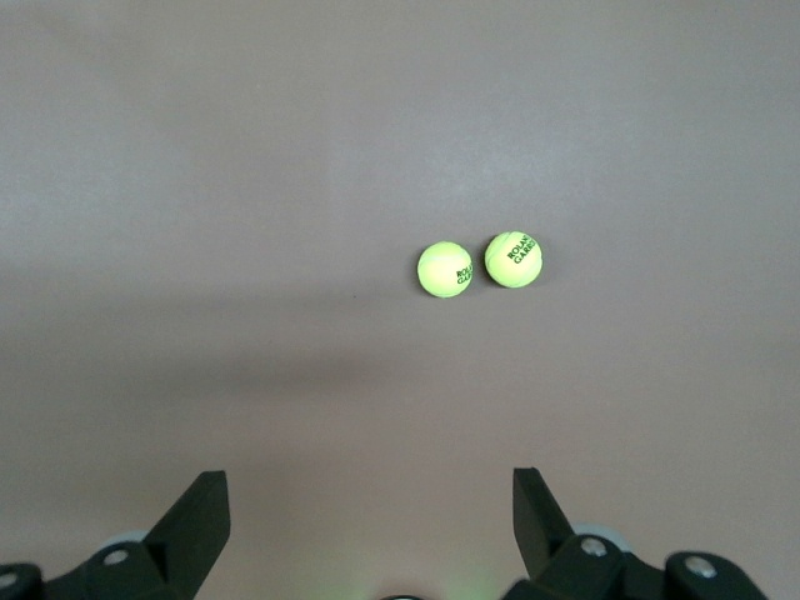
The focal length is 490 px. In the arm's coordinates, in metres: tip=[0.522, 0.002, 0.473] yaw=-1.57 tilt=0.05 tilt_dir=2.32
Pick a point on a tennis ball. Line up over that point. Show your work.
Tennis ball: pixel (445, 263)
Where the gripper would land: (404, 292)
Gap right in the image ≈ 0.051 m
Gap up in the image ≈ 0.043 m
Image right, in the arm's axes = (cos(yaw), sin(yaw)) = (cos(-1.57), sin(-1.57)) = (0.001, -1.000)
Image up, in the arm's axes = (-sin(yaw), cos(yaw)) = (1.000, 0.001)
Move = gap right × image right + gap up × image up = 0.051 × (0.001, -1.000) + 0.043 × (1.000, 0.001) = (0.043, -0.051) m
Goal = tip + move = (0.522, 0.002) + (0.043, -0.051) = (0.565, -0.049) m
Distance to move = √(0.043² + (-0.051)²) = 0.067 m
Already lined up (within 0.02 m)? 0.067 ≥ 0.02, so no
